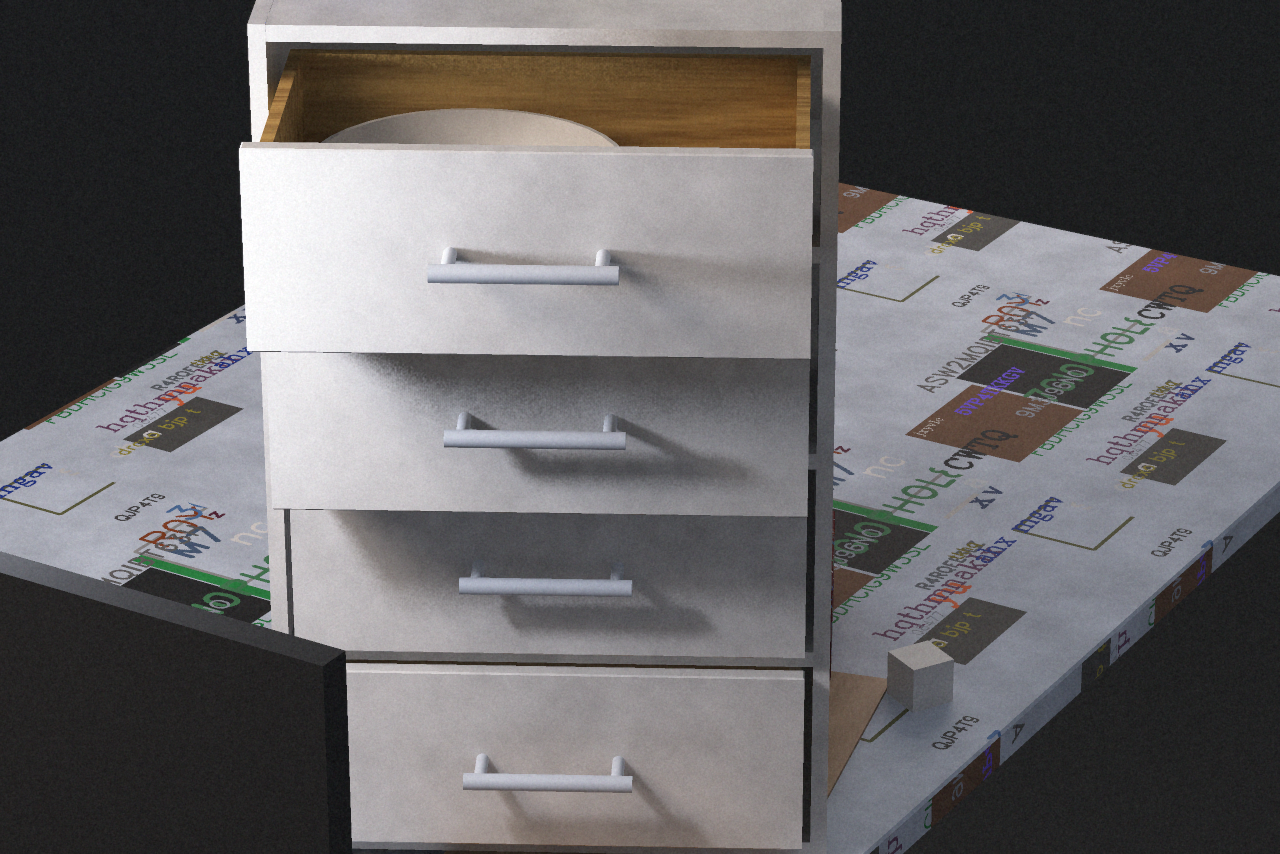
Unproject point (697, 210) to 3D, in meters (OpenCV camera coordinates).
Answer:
(0.032, -0.122, 2.471)

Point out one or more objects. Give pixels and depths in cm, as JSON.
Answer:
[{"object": "block", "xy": [920, 676], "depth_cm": 301.9}]

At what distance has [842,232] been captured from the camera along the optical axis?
384.0 cm

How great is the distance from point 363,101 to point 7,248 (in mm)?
3455

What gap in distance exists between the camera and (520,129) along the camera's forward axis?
2.69 meters

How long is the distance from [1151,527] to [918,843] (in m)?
1.32

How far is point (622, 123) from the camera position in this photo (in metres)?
2.69

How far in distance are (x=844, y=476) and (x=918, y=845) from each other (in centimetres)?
125.6

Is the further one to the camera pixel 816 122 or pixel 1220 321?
pixel 1220 321

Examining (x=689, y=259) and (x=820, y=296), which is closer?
(x=689, y=259)

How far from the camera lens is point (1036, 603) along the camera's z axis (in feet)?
10.44

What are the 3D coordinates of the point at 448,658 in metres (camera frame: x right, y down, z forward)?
(-0.122, 0.147, 2.792)

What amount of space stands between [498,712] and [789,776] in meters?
0.19

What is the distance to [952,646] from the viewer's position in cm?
311.9

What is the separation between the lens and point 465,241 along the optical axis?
248.5 centimetres

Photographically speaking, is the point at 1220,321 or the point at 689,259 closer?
the point at 689,259

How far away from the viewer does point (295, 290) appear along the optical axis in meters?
2.50

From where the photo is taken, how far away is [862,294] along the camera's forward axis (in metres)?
3.71
